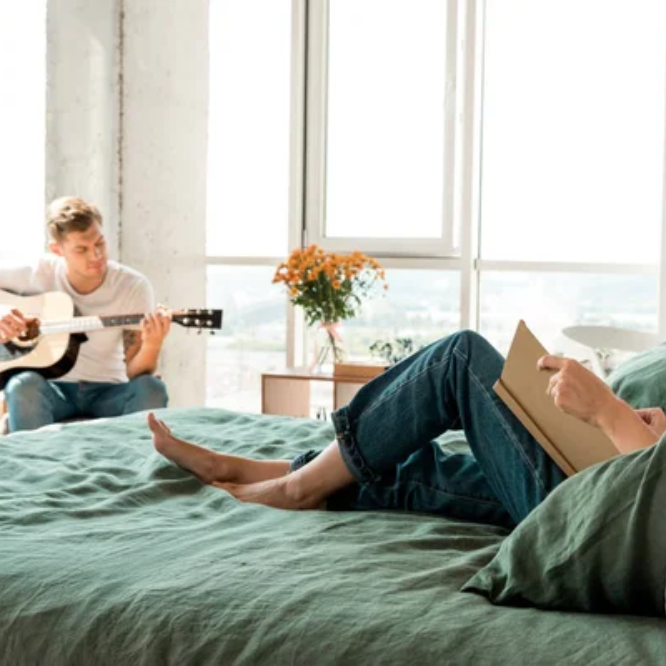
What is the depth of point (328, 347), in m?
4.641
